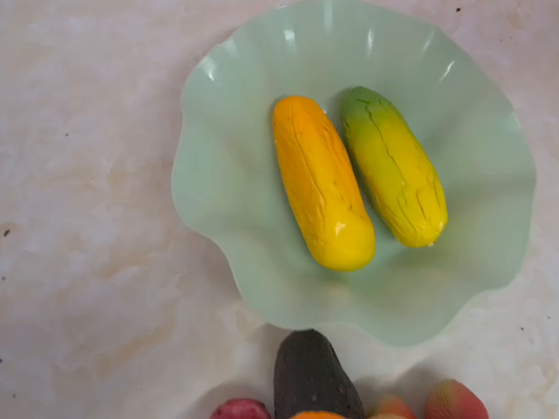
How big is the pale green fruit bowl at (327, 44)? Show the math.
Physical size: about 21.6 cm
Edge pixels: (241, 26), (461, 308)
Size in the image = sqrt((461 - 241)^2 + (308 - 26)^2) = 358 px
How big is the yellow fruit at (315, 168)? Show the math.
Physical size: about 11.8 cm
Edge pixels: (290, 96), (350, 270)
Size in the image = sqrt((350 - 290)^2 + (270 - 96)^2) = 184 px
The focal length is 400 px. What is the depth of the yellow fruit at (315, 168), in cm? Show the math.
Depth = focal length * physical size / size in the image = 400 * 11.8 / 184 = 25.7 cm
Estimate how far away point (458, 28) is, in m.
0.375
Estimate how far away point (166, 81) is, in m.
0.315
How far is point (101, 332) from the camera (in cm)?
24.8
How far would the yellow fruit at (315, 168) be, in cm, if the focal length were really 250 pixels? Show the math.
Depth = focal length * physical size / size in the image = 250 * 11.8 / 184 = 16.0 cm
